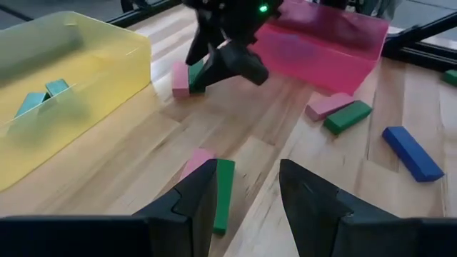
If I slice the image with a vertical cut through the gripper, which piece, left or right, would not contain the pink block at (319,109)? left
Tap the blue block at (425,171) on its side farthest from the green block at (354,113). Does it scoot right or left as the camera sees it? left
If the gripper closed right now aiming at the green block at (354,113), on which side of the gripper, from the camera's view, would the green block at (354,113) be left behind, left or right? right
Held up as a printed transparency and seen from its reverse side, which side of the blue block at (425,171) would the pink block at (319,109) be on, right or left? right
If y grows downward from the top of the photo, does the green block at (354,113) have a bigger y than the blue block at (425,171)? no
